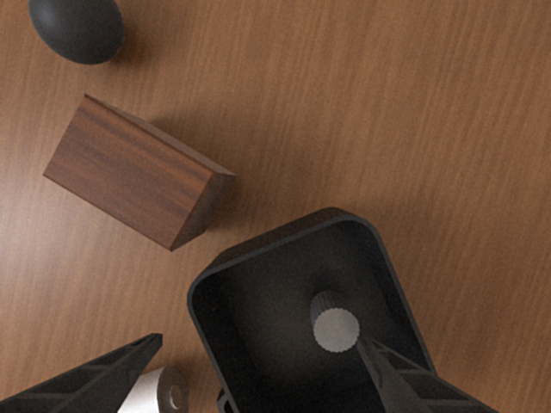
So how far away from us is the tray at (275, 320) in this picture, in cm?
around 17.4 cm
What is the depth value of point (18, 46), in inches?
around 6.7 in
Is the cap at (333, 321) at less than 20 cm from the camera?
yes
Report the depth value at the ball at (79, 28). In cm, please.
around 13.5 cm
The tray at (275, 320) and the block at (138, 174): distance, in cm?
around 11.0 cm
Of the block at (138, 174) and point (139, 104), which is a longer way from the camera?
point (139, 104)
